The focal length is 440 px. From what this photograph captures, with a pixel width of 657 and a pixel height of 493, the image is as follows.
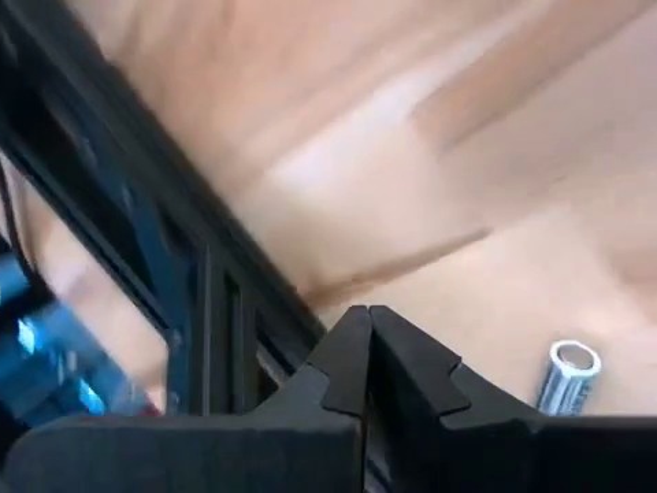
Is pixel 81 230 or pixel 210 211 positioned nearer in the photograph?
pixel 210 211

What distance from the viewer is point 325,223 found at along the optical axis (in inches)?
6.15

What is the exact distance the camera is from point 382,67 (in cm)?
11.9

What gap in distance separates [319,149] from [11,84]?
119 millimetres

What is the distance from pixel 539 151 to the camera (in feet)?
0.36

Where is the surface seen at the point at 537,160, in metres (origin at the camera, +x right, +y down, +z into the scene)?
(0.053, -0.022, 0.112)

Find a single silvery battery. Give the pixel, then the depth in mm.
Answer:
(565, 377), 134 mm

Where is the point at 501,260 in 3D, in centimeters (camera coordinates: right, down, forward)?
(5.1, 0.4, 13.1)

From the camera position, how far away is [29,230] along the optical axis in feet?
0.90

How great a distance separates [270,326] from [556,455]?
0.14 metres

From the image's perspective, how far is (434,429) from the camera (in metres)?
0.06

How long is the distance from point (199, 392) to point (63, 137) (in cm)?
11.7

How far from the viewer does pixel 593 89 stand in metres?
0.10

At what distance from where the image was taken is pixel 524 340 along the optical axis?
0.14m

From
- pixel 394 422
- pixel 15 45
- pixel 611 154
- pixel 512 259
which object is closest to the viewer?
pixel 394 422

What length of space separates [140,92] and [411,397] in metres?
0.15

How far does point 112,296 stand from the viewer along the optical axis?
0.26 meters

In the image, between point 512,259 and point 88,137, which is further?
point 88,137
